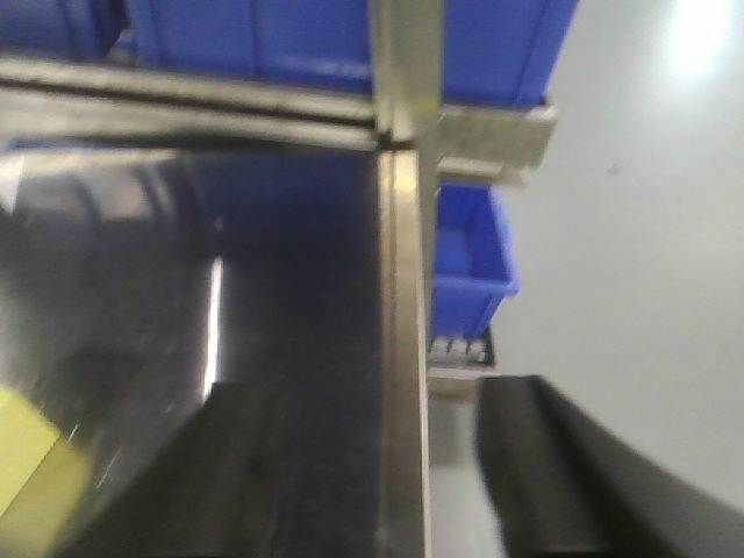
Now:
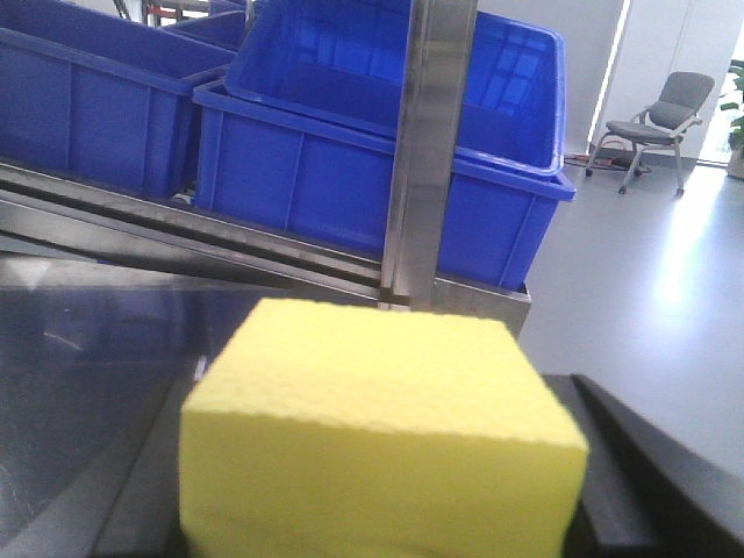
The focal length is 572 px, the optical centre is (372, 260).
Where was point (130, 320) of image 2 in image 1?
[100, 225]
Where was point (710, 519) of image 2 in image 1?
on the gripper
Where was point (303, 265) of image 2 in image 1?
[283, 116]
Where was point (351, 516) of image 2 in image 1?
out of view
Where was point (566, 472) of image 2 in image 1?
out of view
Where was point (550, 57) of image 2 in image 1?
out of view
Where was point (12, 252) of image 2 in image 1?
out of view
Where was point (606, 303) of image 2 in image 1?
[631, 51]
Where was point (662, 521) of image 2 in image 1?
on the gripper
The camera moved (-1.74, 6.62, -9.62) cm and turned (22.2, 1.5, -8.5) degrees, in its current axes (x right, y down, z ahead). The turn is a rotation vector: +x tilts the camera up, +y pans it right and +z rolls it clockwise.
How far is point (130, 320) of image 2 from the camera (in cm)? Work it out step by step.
Match in image 1: (100, 225)
Lens distortion: small
Corrected for the turn = (100, 225) rotated by (-22.2, -1.5, 8.5) degrees = (62, 409)
Shift in y = 409 - 320 = 89 px
Pixels from centre = 409 - 260 = 149 px
Depth = (focal length · move down - pixels from centre · move ahead) / shift = (572 · 6.62 - 149 · (-9.62)) / 89 = (3786.64 - (-1433.38)) / 89 = 5220.02 / 89 = 58.7 cm
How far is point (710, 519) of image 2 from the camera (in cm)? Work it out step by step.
Match in image 1: it moves with the camera, so can't triangulate
Depth ≈ 6.8 cm
